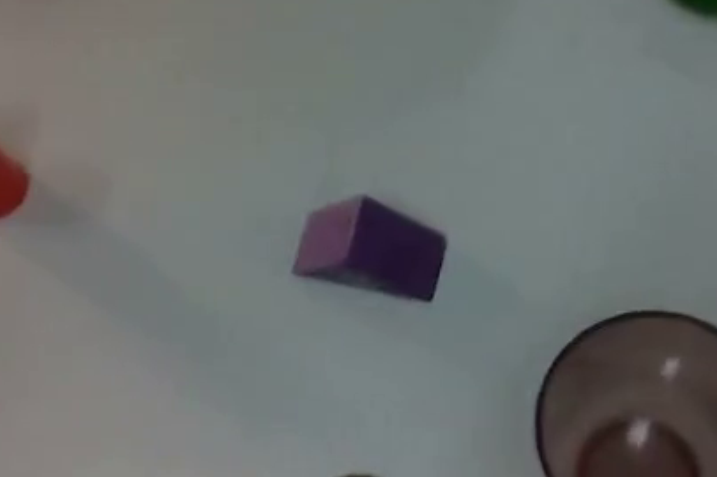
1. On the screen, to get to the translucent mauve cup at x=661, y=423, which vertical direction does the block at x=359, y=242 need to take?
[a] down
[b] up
[a]
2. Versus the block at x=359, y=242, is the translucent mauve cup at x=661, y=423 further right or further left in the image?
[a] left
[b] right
[b]
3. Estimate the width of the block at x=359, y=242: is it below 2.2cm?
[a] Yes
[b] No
[b]
